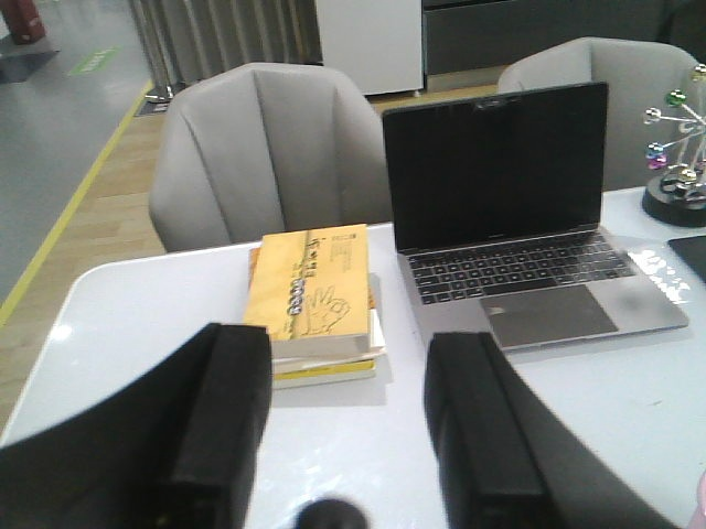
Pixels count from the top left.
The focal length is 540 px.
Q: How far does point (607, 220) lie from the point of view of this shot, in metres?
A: 0.806 m
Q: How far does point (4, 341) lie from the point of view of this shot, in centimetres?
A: 187.5 cm
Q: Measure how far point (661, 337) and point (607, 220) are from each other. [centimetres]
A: 23.9 cm
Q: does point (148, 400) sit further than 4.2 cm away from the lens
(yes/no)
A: Yes
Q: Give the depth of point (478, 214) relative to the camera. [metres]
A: 0.758 m
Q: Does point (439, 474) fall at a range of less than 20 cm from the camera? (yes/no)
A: Yes
